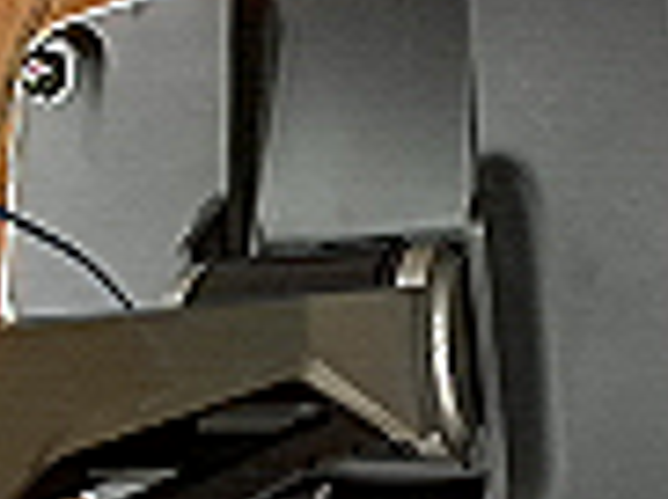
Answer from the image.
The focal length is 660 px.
[request] If I'm looking through this camera, how far away is the point at (554, 370)? Give it in mm. Just the number.
[reply] 366
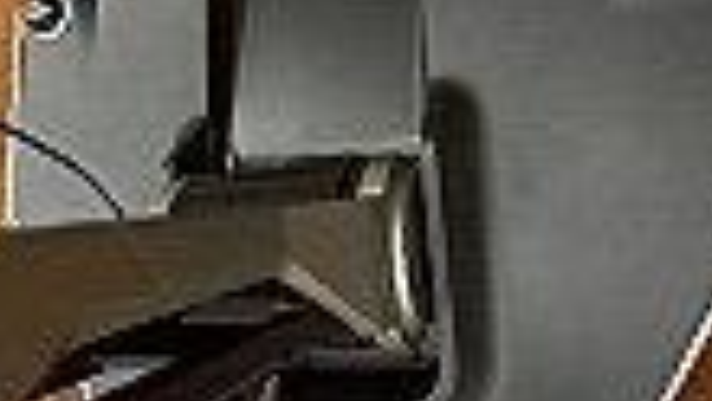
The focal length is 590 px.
[request] If I'm looking through this camera, how far away is the point at (534, 249)? Give it in mm. Just the number.
[reply] 374
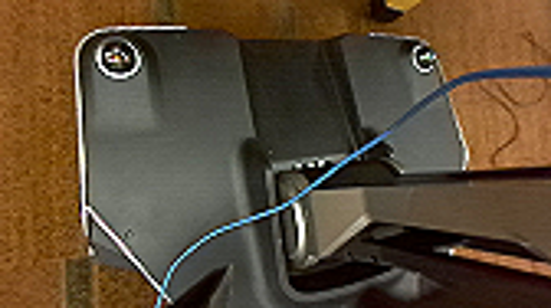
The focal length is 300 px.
[request] If I'm looking through this camera, how far away is the point at (44, 234)? Give it in mm. Just the number.
[reply] 589
